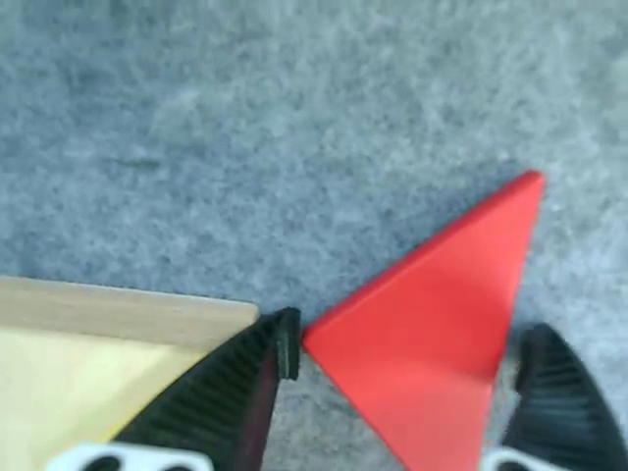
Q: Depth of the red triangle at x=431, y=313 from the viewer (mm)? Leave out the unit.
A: 106
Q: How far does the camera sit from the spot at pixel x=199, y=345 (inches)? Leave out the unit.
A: 4.4
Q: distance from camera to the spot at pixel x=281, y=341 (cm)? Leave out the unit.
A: 10.6
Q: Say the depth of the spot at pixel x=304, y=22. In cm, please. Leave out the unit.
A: 9.9
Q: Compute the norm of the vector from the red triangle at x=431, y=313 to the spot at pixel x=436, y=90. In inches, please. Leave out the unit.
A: 2.0
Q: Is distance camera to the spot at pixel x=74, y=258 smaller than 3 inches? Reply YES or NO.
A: NO.
